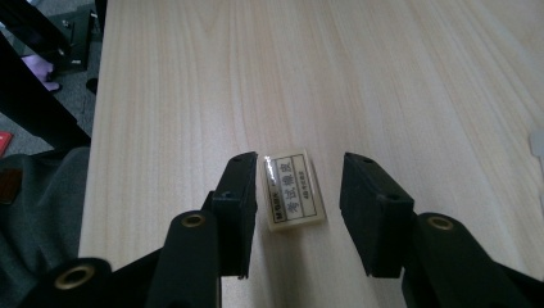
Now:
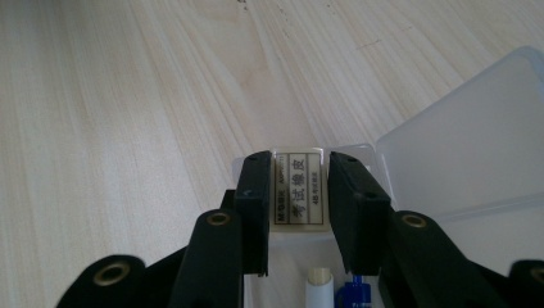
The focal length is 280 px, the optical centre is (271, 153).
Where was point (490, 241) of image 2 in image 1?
out of view
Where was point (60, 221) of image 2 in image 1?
[319, 146]
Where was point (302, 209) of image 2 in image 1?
moved
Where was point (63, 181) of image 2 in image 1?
[320, 107]
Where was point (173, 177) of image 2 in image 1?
[445, 126]
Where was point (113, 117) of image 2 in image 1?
[370, 53]
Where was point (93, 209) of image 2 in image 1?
[353, 141]
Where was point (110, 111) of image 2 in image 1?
[367, 47]
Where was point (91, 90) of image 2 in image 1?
[345, 24]
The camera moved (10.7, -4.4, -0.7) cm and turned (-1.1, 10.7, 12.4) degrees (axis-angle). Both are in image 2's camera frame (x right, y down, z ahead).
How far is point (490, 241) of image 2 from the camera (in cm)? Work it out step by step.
Match in image 1: out of view, so can't triangulate
Depth ≈ 9.2 cm
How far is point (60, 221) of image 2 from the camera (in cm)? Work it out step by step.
Match in image 1: (319, 146)
Lens distortion: small
With the camera's turn undone = (319, 146) rotated by (1.1, -10.7, -12.4) degrees = (264, 136)
Shift in x = 264 − 60 = 204 px
Pixels from centre = 264 − 271 = -7 px
Depth = (focal length × move right − pixels from centre × move ahead) ÷ shift = (280 × 10.7 − (-7) × (-0.7)) ÷ 204 = (2996 − 4.9) ÷ 204 = 2991.1 ÷ 204 = 14.7 cm
